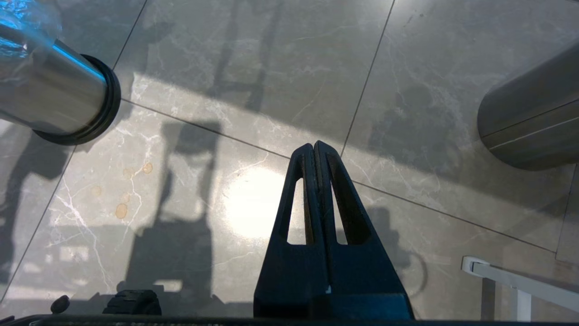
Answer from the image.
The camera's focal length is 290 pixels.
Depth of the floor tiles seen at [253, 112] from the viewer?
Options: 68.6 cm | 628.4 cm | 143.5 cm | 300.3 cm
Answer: 68.6 cm
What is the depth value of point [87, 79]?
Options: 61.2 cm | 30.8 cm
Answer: 61.2 cm
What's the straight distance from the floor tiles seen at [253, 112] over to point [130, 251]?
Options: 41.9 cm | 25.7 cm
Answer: 41.9 cm
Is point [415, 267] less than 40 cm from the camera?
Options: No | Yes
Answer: No
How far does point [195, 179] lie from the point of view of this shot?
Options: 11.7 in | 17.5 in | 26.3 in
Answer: 26.3 in
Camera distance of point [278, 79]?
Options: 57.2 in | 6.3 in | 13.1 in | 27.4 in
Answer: 27.4 in
